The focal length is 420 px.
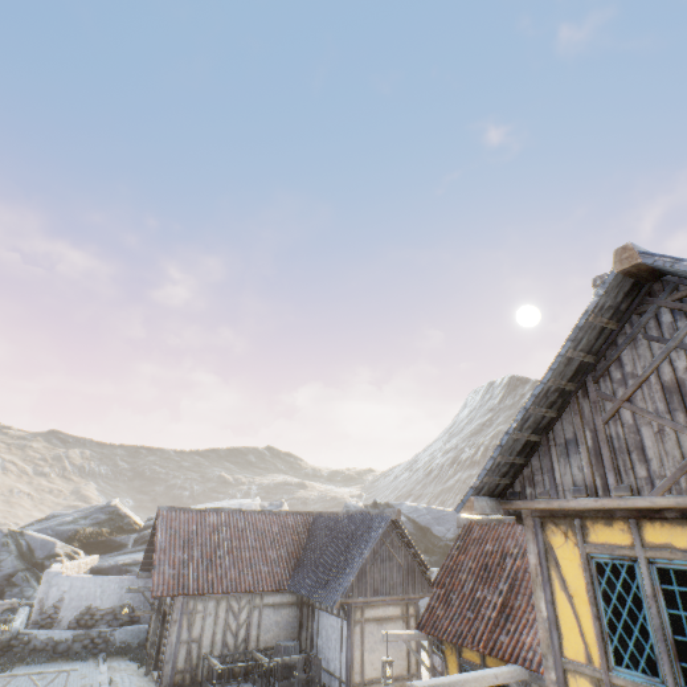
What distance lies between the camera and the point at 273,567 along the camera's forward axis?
762 inches

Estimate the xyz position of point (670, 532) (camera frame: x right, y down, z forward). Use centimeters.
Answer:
(395, 227, 519)

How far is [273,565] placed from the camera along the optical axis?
19.4 m

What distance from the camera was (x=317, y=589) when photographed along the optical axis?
55.1ft

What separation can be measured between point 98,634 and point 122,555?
1396cm

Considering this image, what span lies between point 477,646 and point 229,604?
11.0 metres

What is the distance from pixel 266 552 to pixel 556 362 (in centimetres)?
1794

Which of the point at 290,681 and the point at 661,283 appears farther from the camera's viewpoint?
the point at 290,681

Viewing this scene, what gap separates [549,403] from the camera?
632 cm

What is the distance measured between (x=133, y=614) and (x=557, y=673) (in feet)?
70.7

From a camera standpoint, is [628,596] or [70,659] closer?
[628,596]

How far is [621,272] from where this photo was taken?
5.35m

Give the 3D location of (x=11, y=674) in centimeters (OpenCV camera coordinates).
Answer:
(-1017, 1010, 1380)

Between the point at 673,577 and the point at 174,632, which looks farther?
the point at 174,632

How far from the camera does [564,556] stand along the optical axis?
6304 mm

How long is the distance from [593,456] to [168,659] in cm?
1729

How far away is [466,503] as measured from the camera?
6.96 metres

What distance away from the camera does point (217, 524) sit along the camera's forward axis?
2037 cm

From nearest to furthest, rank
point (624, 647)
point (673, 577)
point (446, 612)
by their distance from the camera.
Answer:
point (673, 577), point (624, 647), point (446, 612)

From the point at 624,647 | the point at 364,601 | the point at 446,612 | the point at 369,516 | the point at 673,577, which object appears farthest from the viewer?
the point at 369,516

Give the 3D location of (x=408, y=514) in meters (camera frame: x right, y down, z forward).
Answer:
(5.50, 14.19, 36.34)

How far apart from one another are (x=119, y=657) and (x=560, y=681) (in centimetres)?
2080

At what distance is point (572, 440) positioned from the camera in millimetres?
6231
